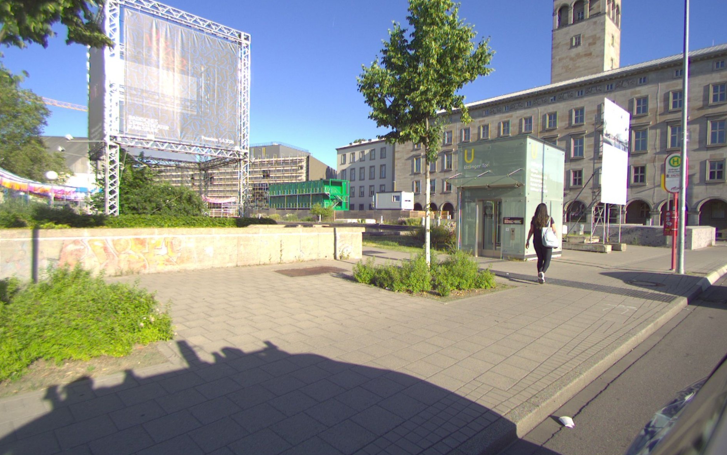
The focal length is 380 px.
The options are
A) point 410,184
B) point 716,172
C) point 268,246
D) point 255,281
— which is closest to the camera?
point 255,281

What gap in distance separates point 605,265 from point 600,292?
5847 mm

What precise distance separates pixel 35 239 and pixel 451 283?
759cm

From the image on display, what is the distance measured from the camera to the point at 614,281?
903 centimetres

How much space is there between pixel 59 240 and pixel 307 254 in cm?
556

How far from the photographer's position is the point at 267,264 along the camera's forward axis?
969cm

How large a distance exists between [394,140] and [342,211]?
62.7 meters

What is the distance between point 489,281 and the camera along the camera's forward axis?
801 cm

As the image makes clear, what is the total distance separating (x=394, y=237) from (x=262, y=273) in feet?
42.7

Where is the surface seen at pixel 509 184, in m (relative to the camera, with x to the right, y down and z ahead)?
(5.21, -1.47, 13.76)

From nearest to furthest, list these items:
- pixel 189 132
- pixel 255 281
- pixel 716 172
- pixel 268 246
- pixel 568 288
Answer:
pixel 255 281
pixel 568 288
pixel 268 246
pixel 189 132
pixel 716 172

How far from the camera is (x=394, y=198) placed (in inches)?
2508

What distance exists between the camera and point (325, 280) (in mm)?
7876

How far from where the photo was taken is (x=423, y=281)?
7293mm

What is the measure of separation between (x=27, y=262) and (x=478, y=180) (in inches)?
513

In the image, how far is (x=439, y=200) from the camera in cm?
7047

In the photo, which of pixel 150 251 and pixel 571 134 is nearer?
pixel 150 251

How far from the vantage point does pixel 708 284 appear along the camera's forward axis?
9.35 m

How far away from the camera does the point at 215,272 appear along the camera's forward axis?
8.30 m

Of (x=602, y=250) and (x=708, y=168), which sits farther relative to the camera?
(x=708, y=168)

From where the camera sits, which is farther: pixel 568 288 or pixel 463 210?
pixel 463 210

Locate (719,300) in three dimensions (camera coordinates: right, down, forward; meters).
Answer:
(7.26, 1.42, 7.95)

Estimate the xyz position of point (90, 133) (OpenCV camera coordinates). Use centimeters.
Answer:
(-1156, -381, 1606)
